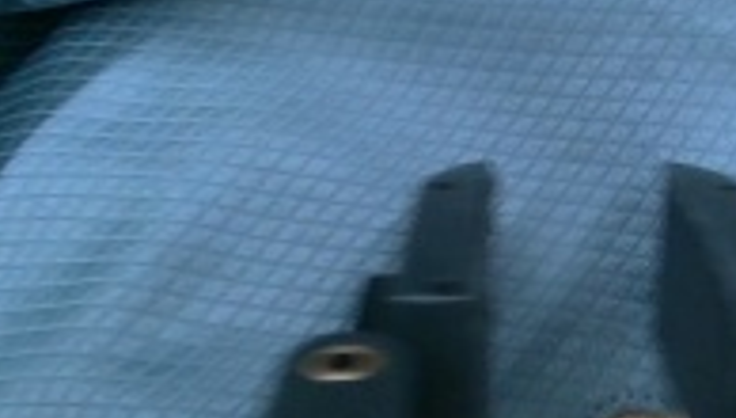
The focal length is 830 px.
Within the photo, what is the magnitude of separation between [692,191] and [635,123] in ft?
0.049

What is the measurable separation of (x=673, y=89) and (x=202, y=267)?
0.060 meters

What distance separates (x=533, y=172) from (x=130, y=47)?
0.057 metres

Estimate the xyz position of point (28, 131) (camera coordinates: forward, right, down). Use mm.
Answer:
(111, -42, -10)

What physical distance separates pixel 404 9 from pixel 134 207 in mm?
42

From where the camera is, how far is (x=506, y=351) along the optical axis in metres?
0.092

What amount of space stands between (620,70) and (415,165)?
28mm

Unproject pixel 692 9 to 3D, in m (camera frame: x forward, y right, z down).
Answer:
(0.100, 0.041, -0.026)

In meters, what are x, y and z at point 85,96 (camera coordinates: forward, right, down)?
(0.112, -0.035, -0.014)

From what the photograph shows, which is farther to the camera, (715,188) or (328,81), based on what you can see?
(328,81)

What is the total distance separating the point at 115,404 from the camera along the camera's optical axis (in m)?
0.096

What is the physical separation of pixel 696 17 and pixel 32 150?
0.085 m

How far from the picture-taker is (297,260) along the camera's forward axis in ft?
0.322

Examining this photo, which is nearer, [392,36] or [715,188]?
[715,188]

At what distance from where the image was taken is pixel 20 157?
0.359 ft

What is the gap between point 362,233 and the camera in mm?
98

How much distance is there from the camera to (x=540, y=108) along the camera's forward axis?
3.92 inches

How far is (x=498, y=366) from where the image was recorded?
3.59 inches

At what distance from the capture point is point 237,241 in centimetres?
10.0

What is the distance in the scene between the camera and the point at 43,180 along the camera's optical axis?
107mm
